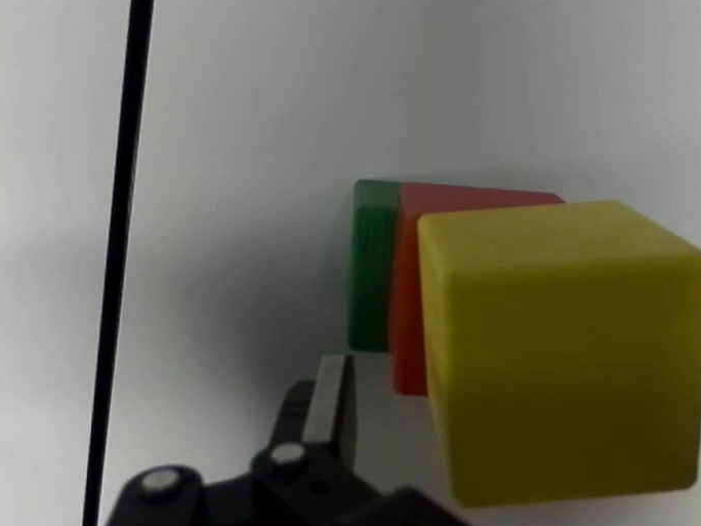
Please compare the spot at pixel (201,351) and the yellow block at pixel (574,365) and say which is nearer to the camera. Pretty sure it's the yellow block at pixel (574,365).
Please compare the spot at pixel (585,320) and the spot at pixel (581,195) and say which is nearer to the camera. Pretty sure it's the spot at pixel (585,320).
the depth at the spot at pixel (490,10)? That's 248 mm.
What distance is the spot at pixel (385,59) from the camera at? 254 mm from the camera.
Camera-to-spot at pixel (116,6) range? I'd say 252 mm.
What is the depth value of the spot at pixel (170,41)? Approximately 254 mm.
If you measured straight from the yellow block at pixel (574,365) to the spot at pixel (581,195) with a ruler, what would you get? Best guess: 145 mm.
